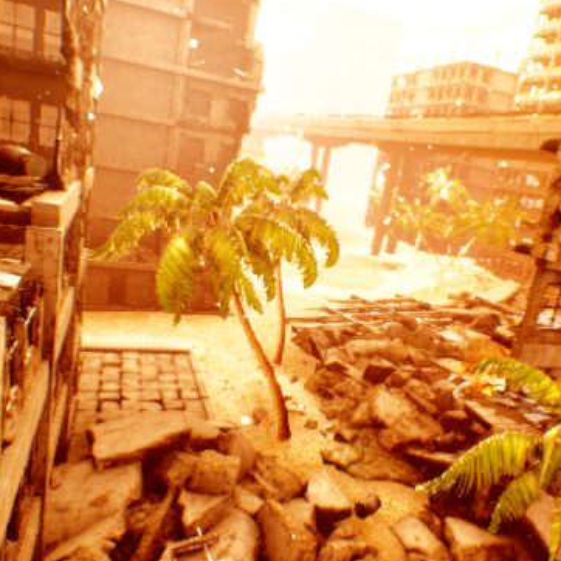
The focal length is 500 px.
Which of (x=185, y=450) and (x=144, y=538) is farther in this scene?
(x=185, y=450)

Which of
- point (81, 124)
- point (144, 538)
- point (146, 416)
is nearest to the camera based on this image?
point (144, 538)

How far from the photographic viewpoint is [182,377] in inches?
953

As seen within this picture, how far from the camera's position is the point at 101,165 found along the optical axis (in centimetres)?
3071

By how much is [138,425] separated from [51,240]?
8538mm

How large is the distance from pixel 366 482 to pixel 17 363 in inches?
548

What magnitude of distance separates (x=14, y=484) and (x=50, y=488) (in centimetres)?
809

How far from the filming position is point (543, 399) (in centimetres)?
951

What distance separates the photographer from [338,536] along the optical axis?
48.8ft

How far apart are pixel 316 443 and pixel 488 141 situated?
4229 centimetres

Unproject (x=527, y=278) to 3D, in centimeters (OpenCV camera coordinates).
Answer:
(3294, -28, 6352)

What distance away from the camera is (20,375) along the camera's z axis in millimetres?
8000

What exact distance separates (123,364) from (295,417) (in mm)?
8851

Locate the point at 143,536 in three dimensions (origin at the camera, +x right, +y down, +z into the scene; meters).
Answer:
(-3.32, 6.31, 12.57)

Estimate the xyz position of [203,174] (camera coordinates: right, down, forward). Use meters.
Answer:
(-4.89, -6.94, 32.82)

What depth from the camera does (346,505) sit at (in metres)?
16.0

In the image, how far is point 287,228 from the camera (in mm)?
18490

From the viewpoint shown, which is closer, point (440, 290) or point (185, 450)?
point (185, 450)

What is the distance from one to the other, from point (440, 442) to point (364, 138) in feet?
205

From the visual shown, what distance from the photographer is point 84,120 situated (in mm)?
13514

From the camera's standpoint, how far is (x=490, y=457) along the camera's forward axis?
926cm

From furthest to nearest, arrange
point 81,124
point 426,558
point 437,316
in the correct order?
point 437,316 > point 426,558 > point 81,124

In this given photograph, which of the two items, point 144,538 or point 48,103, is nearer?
point 144,538
